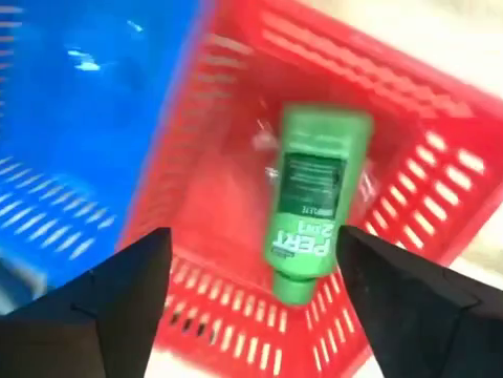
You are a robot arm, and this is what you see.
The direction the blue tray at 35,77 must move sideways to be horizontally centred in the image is right.
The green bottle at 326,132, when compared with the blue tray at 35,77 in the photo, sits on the right.
